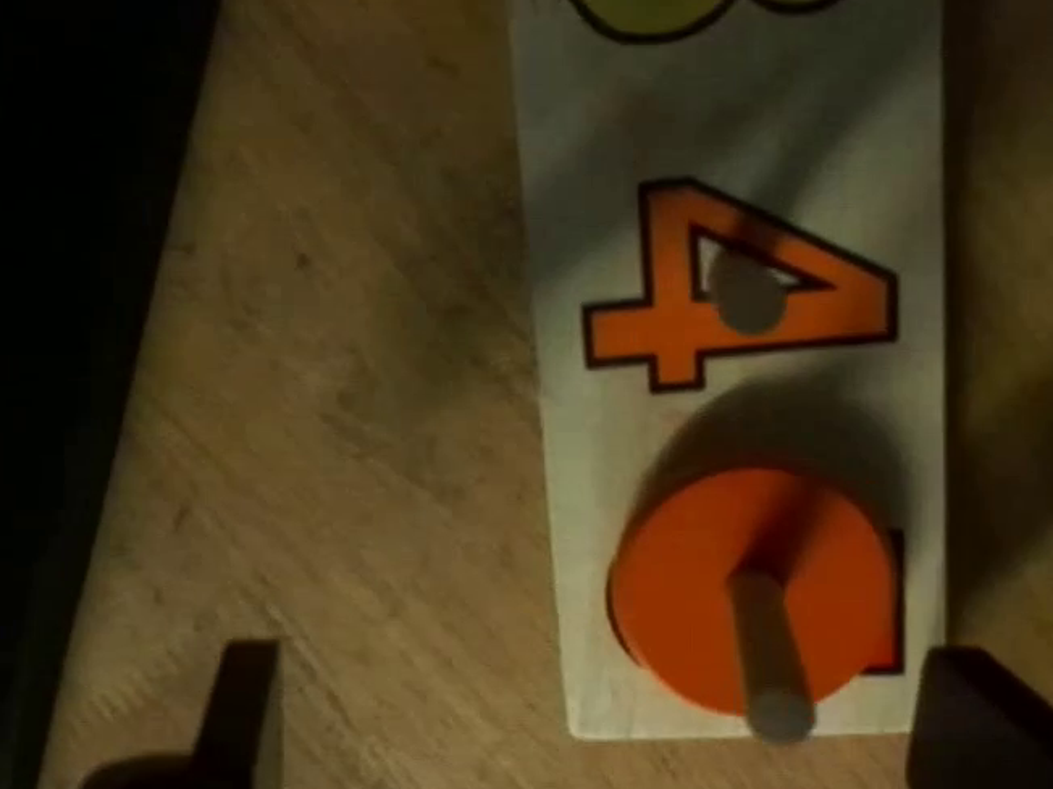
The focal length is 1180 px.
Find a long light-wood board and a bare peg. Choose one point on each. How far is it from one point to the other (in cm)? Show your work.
Long light-wood board: pixel (617, 136), depth ≈ 16.3 cm
Bare peg: pixel (746, 294), depth ≈ 16.4 cm
Gap across the image ≈ 2.8 cm
Depth gap = 16.4 - 16.3 = 0.1 cm
Distance = sqrt(gap across the image^2 + depth gap^2) = sqrt(2.8^2 + 0.1^2) = 2.8 cm
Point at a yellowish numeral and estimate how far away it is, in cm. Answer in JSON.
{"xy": [633, 4], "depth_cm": 15.8}
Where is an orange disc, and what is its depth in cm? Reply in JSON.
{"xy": [698, 588], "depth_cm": 16.3}
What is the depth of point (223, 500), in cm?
19.6
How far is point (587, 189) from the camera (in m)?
0.166
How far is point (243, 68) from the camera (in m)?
0.177
